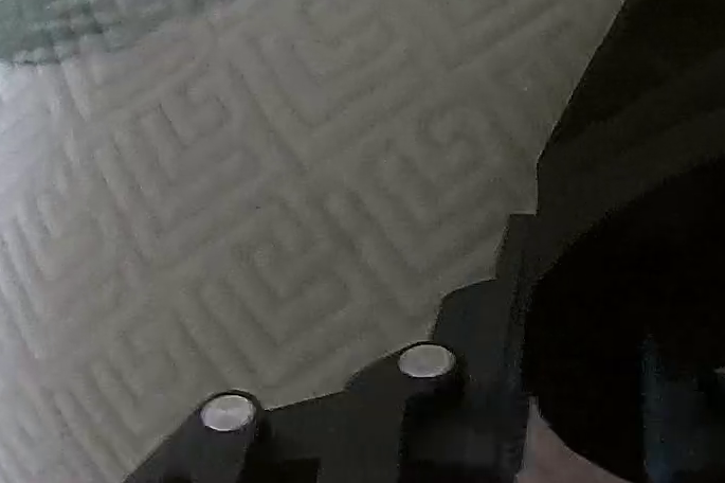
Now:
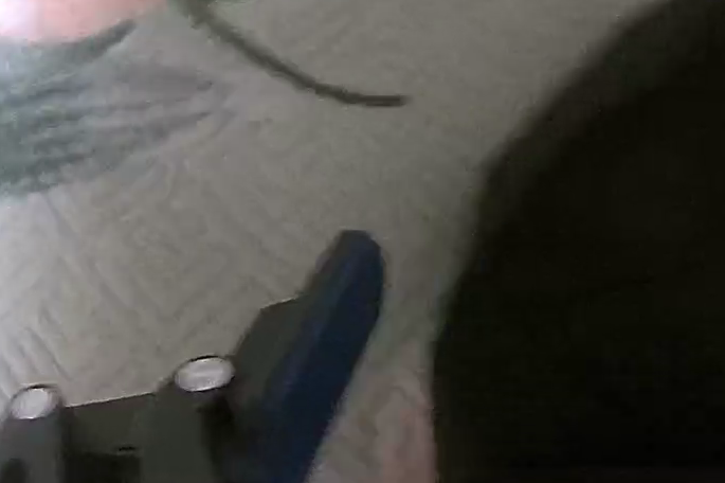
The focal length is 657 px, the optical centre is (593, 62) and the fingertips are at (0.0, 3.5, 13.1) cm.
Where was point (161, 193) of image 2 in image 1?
[183, 74]
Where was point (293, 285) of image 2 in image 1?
[317, 202]
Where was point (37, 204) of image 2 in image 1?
[47, 79]
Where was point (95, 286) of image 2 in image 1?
[90, 178]
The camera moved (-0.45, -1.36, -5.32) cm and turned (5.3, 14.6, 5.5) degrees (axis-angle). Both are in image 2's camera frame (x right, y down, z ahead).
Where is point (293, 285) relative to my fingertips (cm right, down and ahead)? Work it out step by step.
Match in image 1: (317, 202)
Lens distortion: too large to triangulate
Depth: about 16.8 cm
Right of the camera: about -8.7 cm
Down from the camera: about 6.4 cm
From the fingertips = (right, down, depth) - fingertips = (-8.7, 6.4, 16.8) - (0.0, 3.5, 13.1) = (-8.7, 2.9, 3.7) cm
Between the fingers? no
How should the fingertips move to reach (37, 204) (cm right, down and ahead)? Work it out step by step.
Match in image 1: (47, 79)
Lens distortion: significant, but it mostly cancels in the depth
Without the rotation = (47, 79) rotated by (-5.3, -14.6, -5.5) degrees = (-323, 236)
Disparity in x = -323 - 37 = -360 px
Pixels from centre = -323 - 593 = -916 px
Depth = (focal length * move right - pixels from centre * move ahead) / disparity = (657 * (-0.45) - (-916) * (-5.32)) / (-360) = (-295.65 - 4873.12) / (-360) = -5168.77 / (-360) = 14.4 cm
Right of the camera: about -17.1 cm
Down from the camera: about 4.4 cm
From the fingertips = (right, down, depth) - fingertips = (-17.1, 4.4, 14.4) - (0.0, 3.5, 13.1) = (-17.1, 0.9, 1.3) cm
Between the fingers? no
